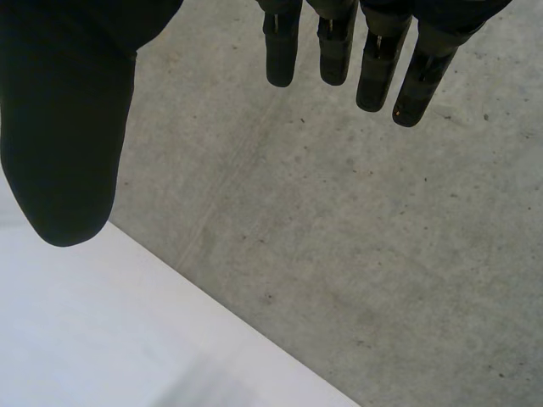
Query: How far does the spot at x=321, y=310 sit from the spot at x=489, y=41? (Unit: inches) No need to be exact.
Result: 23 in
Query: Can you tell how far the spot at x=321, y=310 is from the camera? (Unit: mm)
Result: 680 mm
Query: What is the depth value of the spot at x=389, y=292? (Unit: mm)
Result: 648 mm
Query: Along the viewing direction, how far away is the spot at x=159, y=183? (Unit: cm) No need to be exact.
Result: 76 cm
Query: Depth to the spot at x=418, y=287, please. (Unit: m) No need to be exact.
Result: 0.64 m
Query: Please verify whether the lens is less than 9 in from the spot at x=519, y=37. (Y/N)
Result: N
